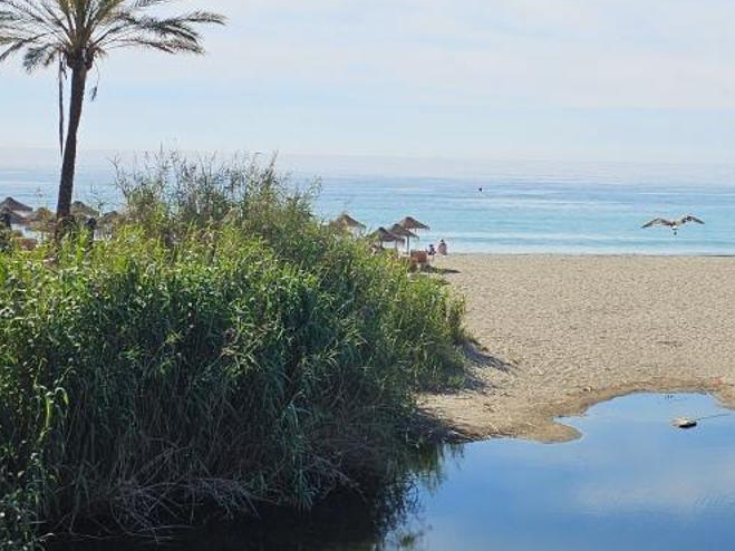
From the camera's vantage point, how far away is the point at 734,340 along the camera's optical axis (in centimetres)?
2587

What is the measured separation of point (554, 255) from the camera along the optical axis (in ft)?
146

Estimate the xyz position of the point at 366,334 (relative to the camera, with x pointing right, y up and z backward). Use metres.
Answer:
(0.02, -0.75, -17.35)

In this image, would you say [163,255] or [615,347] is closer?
[163,255]

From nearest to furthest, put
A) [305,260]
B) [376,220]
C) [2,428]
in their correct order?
[2,428]
[305,260]
[376,220]

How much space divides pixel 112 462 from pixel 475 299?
17.2 m

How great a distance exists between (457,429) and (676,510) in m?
4.96

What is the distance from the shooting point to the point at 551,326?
2734 centimetres

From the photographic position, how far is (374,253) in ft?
74.2

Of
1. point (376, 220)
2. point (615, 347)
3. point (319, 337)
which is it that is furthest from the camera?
point (376, 220)

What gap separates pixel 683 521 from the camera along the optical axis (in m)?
14.5

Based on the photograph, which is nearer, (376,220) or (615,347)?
(615,347)

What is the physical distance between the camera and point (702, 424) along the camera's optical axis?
19515 mm

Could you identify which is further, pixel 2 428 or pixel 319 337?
pixel 319 337

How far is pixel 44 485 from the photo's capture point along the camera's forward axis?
13527mm

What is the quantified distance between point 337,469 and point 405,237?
22.7 m

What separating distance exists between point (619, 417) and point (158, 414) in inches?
326

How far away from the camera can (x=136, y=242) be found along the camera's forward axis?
51.4 feet

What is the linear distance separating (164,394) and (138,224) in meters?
4.27

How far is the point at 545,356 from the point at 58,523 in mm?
11914

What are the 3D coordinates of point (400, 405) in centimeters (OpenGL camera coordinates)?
(47, -171, -1777)

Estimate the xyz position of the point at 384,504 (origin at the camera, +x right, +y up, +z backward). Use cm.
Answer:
(23, -270, -1596)

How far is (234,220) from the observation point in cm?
2017
